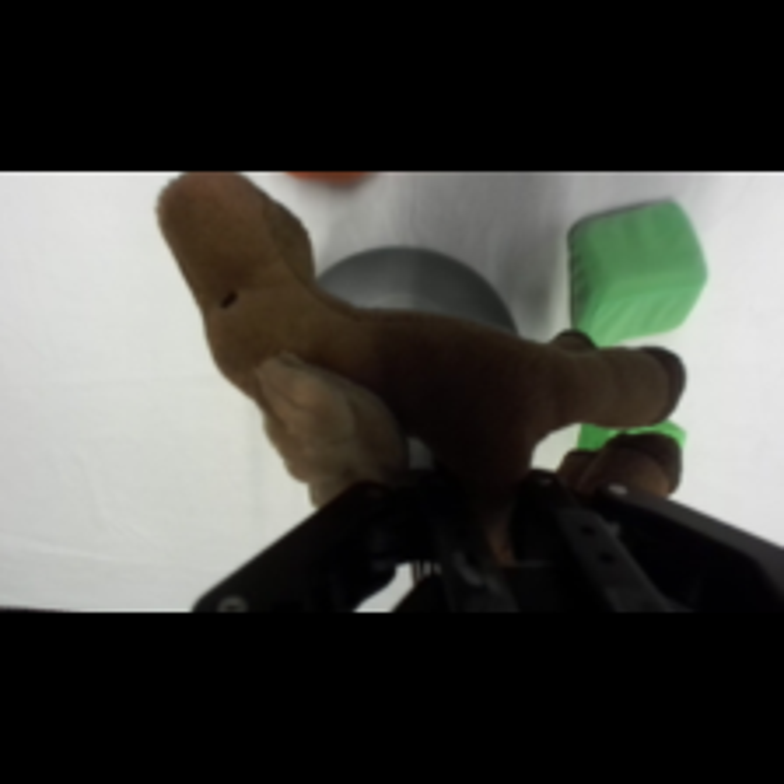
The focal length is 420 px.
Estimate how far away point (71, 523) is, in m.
0.449
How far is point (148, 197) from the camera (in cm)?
33.6
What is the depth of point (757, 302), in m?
0.330
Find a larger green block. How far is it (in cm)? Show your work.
Position in the image: (635, 274)
Edge pixels: (620, 212), (650, 334)
Apparent size = √((650 - 620)² + (334 - 212)²) = 126 px
Physical size ≈ 9.3 cm
Distance = focal length · physical size / apparent size = 420 · 9.3 / 126 = 31.0 cm
